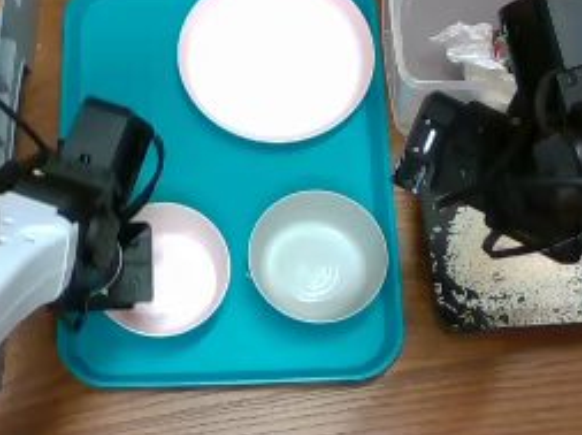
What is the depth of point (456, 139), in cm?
68.0
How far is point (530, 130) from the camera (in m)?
0.64
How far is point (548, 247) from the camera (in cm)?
69.4
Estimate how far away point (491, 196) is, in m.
0.67
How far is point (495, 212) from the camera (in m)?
0.68
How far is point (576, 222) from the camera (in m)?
0.69
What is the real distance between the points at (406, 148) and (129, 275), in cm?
24.5
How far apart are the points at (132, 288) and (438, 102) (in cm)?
27.5
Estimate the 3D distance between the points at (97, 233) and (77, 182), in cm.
3.5
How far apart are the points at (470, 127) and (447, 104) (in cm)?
2.9
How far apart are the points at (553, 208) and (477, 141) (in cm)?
7.1
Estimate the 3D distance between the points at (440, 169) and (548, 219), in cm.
8.0
